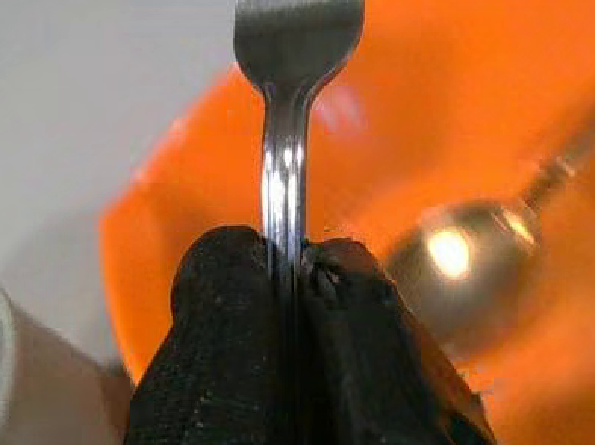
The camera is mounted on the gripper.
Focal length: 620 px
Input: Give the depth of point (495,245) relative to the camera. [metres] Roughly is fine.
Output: 0.18 meters.
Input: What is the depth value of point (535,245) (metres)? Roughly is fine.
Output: 0.19 meters.
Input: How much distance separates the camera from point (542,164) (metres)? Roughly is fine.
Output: 0.20 meters.
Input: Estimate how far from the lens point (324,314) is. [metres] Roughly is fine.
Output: 0.07 meters.
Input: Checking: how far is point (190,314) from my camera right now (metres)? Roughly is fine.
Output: 0.07 meters.
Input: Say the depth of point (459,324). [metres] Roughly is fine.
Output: 0.18 meters.
